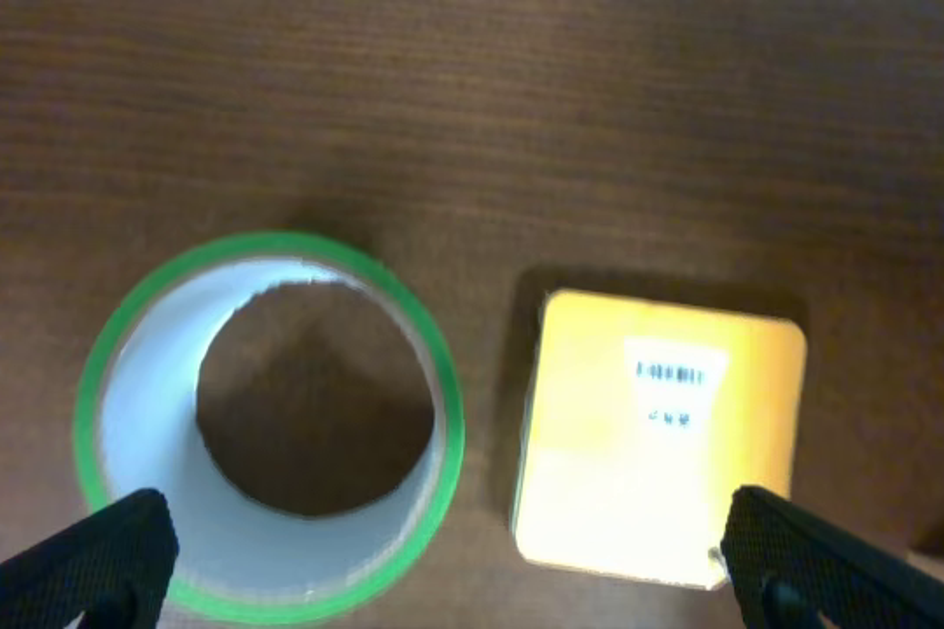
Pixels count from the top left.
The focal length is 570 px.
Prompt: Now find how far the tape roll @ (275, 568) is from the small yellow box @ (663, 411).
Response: 4.5 inches.

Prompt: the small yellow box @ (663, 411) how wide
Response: 3.1 inches.

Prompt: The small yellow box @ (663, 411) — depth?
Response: 6.6 inches.

